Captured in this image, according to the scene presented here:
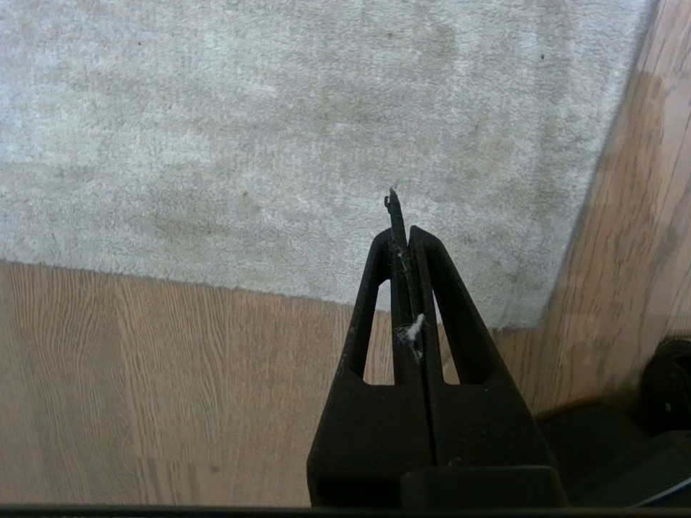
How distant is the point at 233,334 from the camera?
554mm

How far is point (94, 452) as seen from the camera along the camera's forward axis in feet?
2.119

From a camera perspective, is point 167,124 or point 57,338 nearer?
point 167,124

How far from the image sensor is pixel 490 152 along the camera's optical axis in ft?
1.442

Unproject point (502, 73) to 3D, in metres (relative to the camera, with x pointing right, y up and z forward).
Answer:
(0.141, 0.166, 0.415)

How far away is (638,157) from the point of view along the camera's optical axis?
44.1 cm

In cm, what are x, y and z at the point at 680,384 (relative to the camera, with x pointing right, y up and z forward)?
(34.7, -13.0, 46.6)

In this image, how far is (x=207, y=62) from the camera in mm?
432

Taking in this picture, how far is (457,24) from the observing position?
1.324 feet

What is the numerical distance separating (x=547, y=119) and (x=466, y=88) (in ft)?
0.264

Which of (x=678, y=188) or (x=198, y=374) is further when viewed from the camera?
(x=198, y=374)

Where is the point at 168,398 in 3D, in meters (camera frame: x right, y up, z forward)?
(-0.222, -0.176, 0.600)

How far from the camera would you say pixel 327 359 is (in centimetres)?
55.7

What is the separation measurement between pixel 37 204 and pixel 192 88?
21.7 centimetres

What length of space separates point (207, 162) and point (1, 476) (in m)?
0.574

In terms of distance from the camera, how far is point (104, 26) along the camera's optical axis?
42.9 centimetres

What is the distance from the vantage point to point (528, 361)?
53.9cm

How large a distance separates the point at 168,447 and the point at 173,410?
64 millimetres

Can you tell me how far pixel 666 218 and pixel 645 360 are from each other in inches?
6.86

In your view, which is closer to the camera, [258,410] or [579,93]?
[579,93]

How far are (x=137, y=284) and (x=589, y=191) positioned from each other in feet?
1.616

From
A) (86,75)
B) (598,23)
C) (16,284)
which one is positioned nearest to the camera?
(598,23)

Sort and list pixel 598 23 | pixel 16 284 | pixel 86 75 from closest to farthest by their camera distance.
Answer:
pixel 598 23
pixel 86 75
pixel 16 284
